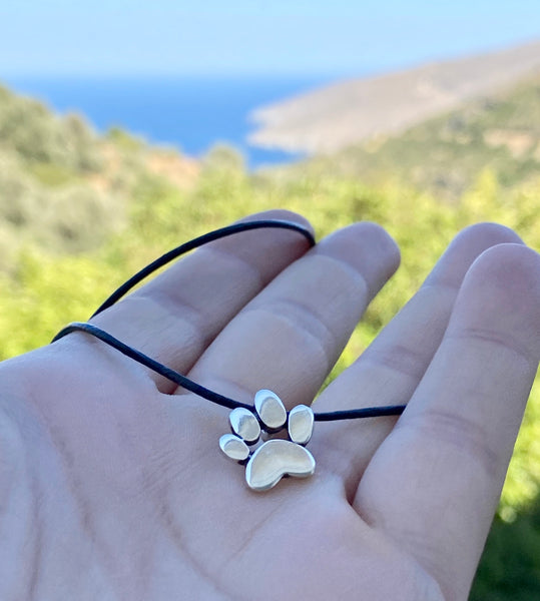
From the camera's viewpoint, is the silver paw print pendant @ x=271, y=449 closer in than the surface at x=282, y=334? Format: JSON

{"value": true}

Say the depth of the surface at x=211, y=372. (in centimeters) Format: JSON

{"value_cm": 24.2}

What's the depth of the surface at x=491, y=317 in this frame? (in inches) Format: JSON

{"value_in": 8.7}

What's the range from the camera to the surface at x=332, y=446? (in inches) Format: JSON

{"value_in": 8.8}

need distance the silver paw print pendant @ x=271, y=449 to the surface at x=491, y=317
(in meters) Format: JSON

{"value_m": 0.059}

